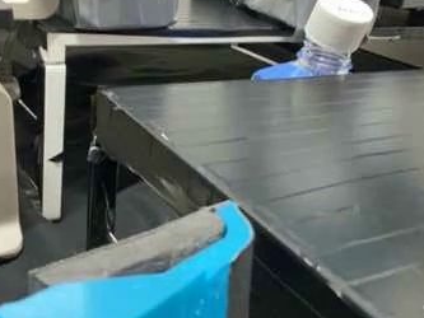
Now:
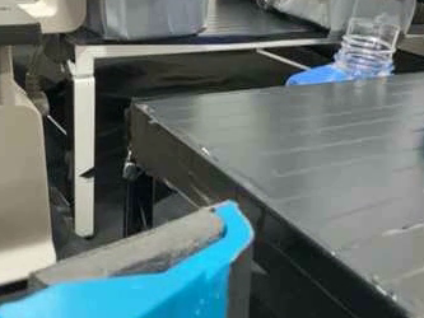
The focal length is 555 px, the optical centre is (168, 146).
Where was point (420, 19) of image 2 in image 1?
[383, 22]
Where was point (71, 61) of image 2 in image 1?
[43, 48]
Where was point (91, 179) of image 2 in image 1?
[59, 164]
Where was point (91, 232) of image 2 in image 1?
[58, 215]
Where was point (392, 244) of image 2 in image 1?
[324, 224]
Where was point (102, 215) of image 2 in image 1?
[69, 199]
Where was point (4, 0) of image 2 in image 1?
out of view
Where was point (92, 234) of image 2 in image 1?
[59, 218]
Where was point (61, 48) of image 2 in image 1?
[34, 35]
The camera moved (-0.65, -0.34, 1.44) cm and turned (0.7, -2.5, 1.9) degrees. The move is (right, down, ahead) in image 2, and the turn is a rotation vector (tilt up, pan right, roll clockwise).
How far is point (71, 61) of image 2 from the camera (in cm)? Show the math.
Match in image 1: (43, 48)
Lens distortion: small
Corrected for the turn = (43, 48) rotated by (-0.7, 2.5, -1.9) degrees = (65, 60)
Parallax in x = 65 − 71 = -6 px, too small to triangulate
Depth by eye ≈ 38.7 cm
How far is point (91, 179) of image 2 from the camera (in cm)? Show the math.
Match in image 1: (59, 164)
Lens distortion: small
Corrected for the turn = (59, 164) rotated by (-0.7, 2.5, -1.9) degrees = (85, 174)
Parallax in x = 85 − 91 = -6 px, too small to triangulate
Depth by eye ≈ 41.9 cm
